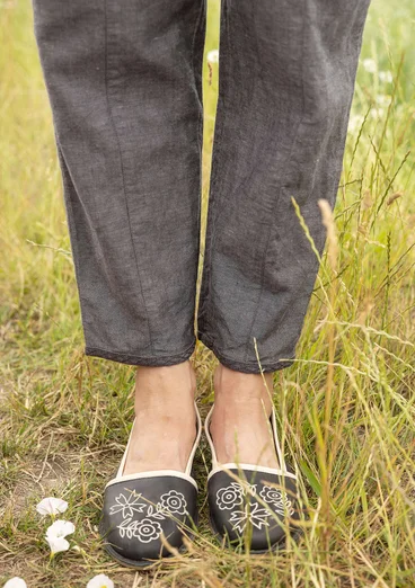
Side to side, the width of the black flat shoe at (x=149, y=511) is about 0.10 meters.
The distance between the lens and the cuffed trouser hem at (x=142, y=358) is 1.25 meters.
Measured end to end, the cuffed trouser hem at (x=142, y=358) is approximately 0.12 meters.
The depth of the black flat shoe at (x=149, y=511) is 1.19 meters.
